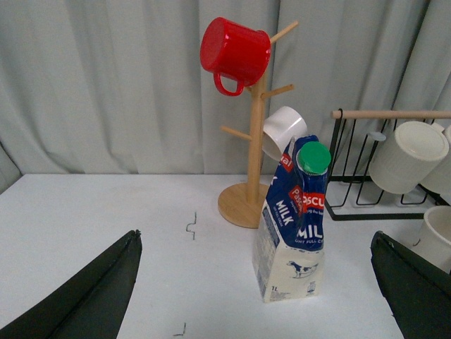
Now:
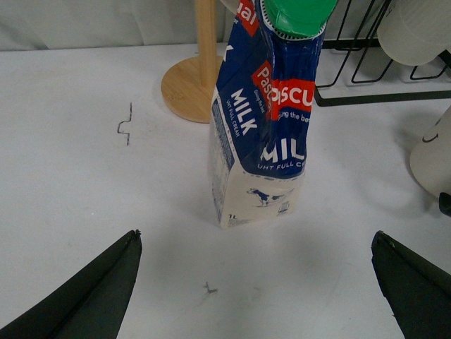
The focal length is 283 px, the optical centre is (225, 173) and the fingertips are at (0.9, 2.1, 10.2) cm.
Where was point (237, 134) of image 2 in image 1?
[281, 225]
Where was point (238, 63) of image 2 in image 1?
[280, 186]
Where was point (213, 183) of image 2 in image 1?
[259, 265]
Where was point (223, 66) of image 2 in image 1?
[271, 188]
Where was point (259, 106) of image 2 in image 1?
[294, 210]
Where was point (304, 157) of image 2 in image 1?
[322, 236]
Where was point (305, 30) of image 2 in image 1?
[317, 171]
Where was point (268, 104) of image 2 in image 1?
[299, 208]
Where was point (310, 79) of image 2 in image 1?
[322, 193]
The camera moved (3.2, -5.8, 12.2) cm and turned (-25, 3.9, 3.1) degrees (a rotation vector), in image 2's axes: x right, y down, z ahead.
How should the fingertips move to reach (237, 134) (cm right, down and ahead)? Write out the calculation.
Match in image 1: (281, 225)
Lens distortion: small
With the camera's turn undone = (281, 225) rotated by (25, -3.9, -3.1) degrees = (261, 97)
Disparity in y = 97 - 134 = -37 px
Pixels from centre = 97 - 173 = -76 px
Depth = (focal length × move down - pixels from centre × move ahead) / disparity = (283 × (-5.8) - (-76) × 12.2) / (-37) = (-1641.4 - (-927.2)) / (-37) = -714.2 / (-37) = 19.3 cm
Right of the camera = (x - centre x) × depth / focal length = (237 - 225) × 19.3 / 283 = 0.8 cm
Down from the camera = (y - centre y) × depth / focal length = (134 - 173) × 19.3 / 283 = -2.7 cm
Offset = (right, down, depth) - fingertips = (0.8, -2.7, 19.3) - (0.9, 2.1, 10.2) = (-0.1, -4.8, 9.1) cm
Between the fingers? no
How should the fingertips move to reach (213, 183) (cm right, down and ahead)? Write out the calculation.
Match in image 1: (259, 265)
Lens distortion: small
With the camera's turn undone = (259, 265) rotated by (25, -3.9, -3.1) degrees = (240, 137)
Disparity in y = 137 - 183 = -46 px
Pixels from centre = 137 - 173 = -36 px
Depth = (focal length × move down - pixels from centre × move ahead) / disparity = (283 × (-5.8) - (-36) × 12.2) / (-46) = (-1641.4 - (-439.2)) / (-46) = -1202.2 / (-46) = 26.1 cm
Right of the camera = (x - centre x) × depth / focal length = (213 - 225) × 26.1 / 283 = -1.1 cm
Down from the camera = (y - centre y) × depth / focal length = (183 - 173) × 26.1 / 283 = 0.9 cm
Offset = (right, down, depth) - fingertips = (-1.1, 0.9, 26.1) - (0.9, 2.1, 10.2) = (-2.0, -1.2, 15.9) cm
Between the fingers? no
